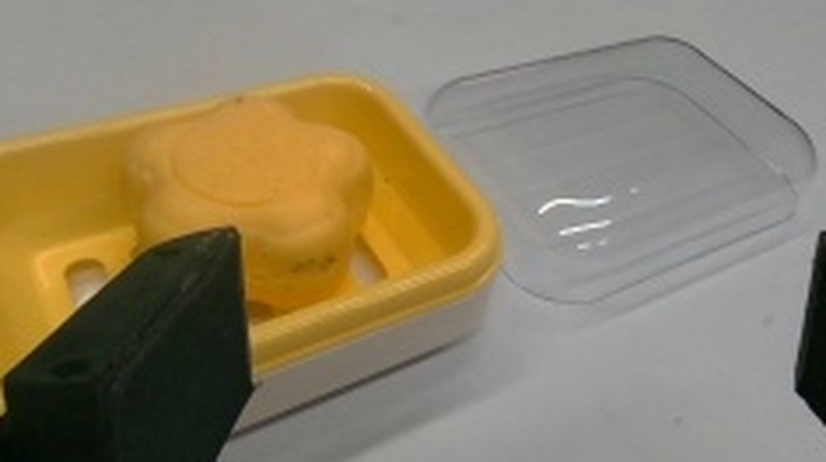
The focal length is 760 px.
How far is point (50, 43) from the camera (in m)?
0.292
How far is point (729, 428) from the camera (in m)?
0.208
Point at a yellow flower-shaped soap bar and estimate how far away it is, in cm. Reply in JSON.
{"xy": [246, 169], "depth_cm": 18.7}
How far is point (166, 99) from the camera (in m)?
0.276
